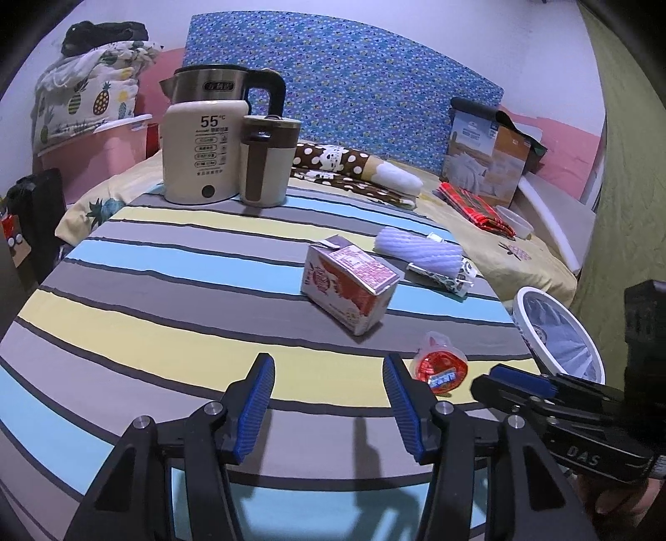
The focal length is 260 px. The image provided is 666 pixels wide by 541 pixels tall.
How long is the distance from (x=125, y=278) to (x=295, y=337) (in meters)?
0.18

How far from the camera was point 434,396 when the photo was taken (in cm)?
8.5

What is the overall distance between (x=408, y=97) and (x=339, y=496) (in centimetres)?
164.0

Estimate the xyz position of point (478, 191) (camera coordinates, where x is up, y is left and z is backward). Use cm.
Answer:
(52.1, -76.6, -110.0)

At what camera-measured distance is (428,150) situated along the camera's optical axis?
4.360 ft

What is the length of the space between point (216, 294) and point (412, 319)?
184 mm

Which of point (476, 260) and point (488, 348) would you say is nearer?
point (488, 348)

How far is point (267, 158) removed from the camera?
1.003ft

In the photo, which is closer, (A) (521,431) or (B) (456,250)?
(A) (521,431)

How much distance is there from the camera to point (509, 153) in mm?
937

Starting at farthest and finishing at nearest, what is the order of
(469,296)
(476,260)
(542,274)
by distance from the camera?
(542,274) > (476,260) > (469,296)

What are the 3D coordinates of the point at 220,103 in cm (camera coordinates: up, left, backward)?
(25.7, 15.0, -25.6)

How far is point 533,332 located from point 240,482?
36.3 centimetres

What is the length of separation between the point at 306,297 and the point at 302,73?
1.40 meters

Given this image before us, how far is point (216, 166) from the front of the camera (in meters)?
0.31

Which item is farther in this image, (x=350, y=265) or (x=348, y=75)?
(x=348, y=75)

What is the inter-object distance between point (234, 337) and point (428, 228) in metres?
0.40

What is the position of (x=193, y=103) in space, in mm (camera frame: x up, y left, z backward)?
(254, 184, -239)

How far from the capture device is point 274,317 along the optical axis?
206mm

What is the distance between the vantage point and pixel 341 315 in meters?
0.21

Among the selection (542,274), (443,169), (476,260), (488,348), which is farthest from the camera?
(443,169)

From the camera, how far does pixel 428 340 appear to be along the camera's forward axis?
190mm

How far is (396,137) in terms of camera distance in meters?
1.27
